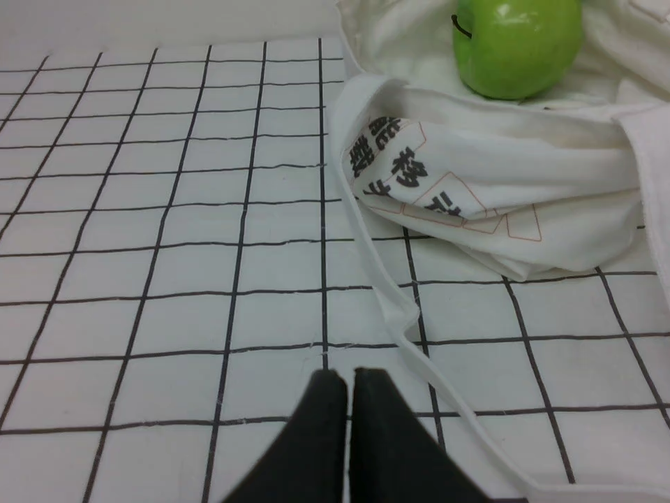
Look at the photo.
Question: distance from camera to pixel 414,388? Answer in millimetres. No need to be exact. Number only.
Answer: 277

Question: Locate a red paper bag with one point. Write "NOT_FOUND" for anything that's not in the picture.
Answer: NOT_FOUND

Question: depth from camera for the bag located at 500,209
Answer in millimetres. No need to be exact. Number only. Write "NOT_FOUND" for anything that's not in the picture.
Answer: 300

